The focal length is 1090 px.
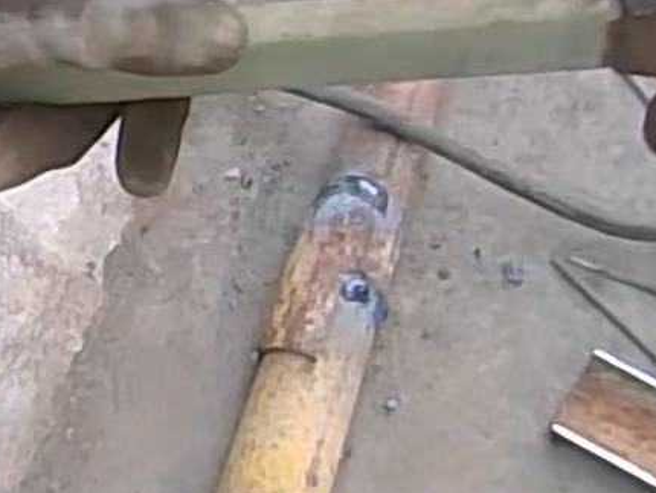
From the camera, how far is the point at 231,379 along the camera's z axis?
22.08 inches

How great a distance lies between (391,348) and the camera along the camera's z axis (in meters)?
0.587

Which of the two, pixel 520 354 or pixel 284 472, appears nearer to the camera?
pixel 284 472

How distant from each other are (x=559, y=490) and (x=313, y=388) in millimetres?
132

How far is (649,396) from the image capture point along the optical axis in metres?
0.574

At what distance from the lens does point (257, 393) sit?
52.1 cm

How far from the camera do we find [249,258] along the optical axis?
60.4 cm

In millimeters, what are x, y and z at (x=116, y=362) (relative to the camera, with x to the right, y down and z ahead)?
(-109, 60, 561)

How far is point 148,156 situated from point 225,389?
0.778 ft

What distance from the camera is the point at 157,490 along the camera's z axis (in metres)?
0.531

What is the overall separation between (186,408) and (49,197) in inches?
5.30

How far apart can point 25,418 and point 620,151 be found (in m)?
0.377

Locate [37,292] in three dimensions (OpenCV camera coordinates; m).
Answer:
(-0.151, 0.024, 0.555)

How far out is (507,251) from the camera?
0.627 metres

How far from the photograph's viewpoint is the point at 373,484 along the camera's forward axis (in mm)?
549

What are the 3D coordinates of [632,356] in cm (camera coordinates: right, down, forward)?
(15.5, 5.5, 59.7)

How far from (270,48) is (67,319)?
291 millimetres

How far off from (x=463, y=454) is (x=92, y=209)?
0.755 ft

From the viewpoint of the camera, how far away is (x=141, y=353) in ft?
1.851
